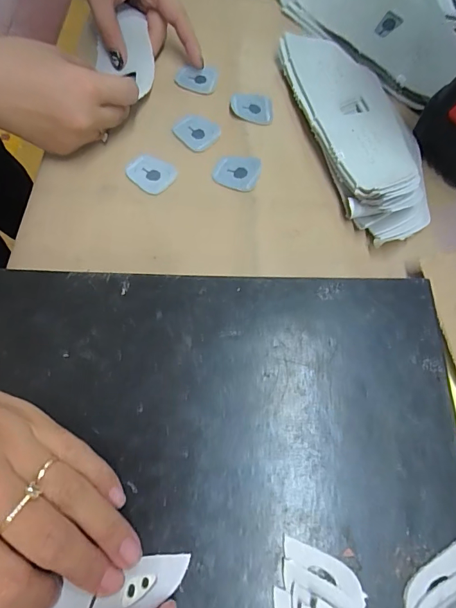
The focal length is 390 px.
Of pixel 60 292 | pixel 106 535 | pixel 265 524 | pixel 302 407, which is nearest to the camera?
pixel 106 535

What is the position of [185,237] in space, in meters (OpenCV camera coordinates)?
(-0.032, -0.051, 0.298)

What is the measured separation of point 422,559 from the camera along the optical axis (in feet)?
0.65

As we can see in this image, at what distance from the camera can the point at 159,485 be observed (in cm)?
20.8

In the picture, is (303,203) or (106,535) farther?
(303,203)

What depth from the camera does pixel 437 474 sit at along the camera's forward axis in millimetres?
214

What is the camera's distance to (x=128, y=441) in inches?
8.53

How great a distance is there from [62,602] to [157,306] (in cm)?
15.8

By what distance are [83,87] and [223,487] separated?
0.28m

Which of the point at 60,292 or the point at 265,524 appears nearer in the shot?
the point at 265,524

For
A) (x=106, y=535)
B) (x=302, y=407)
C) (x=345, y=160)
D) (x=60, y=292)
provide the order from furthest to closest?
(x=345, y=160), (x=60, y=292), (x=302, y=407), (x=106, y=535)

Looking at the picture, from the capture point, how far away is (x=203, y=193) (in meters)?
0.31

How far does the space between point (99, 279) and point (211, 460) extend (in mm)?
135

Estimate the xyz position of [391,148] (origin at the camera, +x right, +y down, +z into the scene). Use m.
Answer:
(0.126, -0.119, 0.300)

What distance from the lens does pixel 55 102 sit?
27.2 centimetres

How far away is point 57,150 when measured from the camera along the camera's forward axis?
0.30 metres

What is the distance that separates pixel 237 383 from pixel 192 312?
55mm

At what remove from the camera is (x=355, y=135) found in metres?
0.31

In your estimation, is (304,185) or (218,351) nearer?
(218,351)

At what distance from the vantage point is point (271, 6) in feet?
1.36

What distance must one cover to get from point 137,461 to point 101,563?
49mm

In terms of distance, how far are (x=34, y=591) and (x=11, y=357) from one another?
12.8cm

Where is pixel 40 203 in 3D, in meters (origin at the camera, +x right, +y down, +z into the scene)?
(-0.145, -0.078, 0.300)
